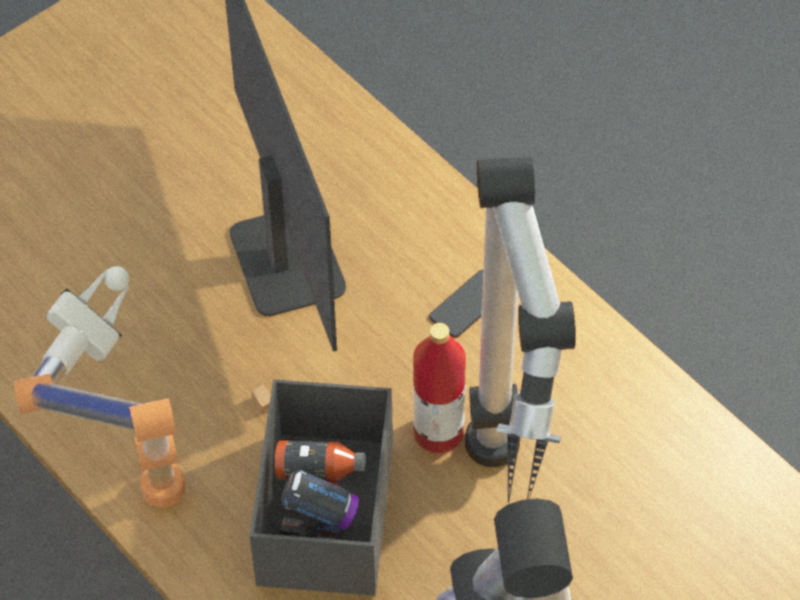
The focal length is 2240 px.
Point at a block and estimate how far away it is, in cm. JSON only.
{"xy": [261, 399], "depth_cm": 390.0}
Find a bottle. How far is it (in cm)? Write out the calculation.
Position in the image: (317, 459)
Edge pixels: (275, 459), (365, 462)
Size in pixels = sqrt((365 - 275)^2 + (462 - 459)^2) = 90 px
Real size: about 14.8 cm
Depth = focal length * real size / size in pixels = 2240 * 14.8 / 90 = 368.4 cm
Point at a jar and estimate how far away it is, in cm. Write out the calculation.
Position in the image: (319, 500)
Edge pixels: (285, 485), (354, 514)
Size in pixels = sqrt((354 - 285)^2 + (514 - 485)^2) = 75 px
Real size: about 12.1 cm
Depth = focal length * real size / size in pixels = 2240 * 12.1 / 75 = 361.4 cm
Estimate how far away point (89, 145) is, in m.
4.263
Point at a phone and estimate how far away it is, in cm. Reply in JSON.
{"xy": [461, 306], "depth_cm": 403.2}
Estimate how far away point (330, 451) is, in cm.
366.3
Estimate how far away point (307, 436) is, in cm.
388.3
